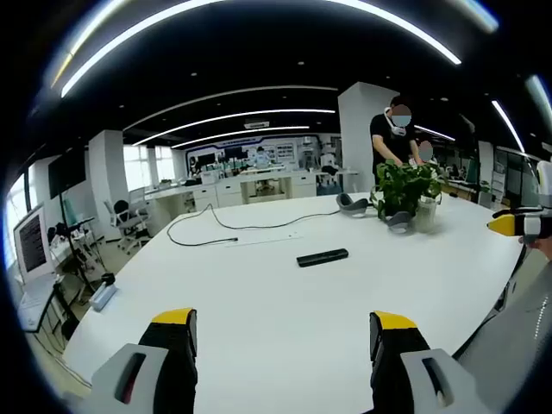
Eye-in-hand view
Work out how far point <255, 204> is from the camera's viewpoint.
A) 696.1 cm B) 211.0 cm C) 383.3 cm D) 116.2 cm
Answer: D
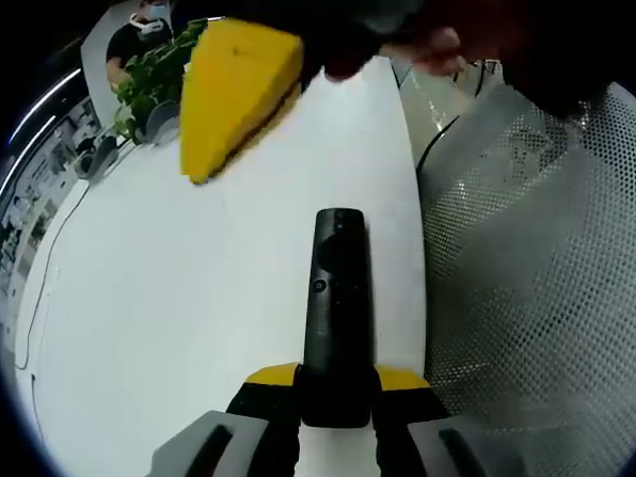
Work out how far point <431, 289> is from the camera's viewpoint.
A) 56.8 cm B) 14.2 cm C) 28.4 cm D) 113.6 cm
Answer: B
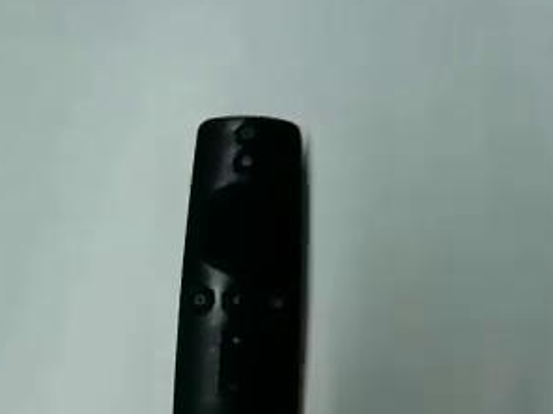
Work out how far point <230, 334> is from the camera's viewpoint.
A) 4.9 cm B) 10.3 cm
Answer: B
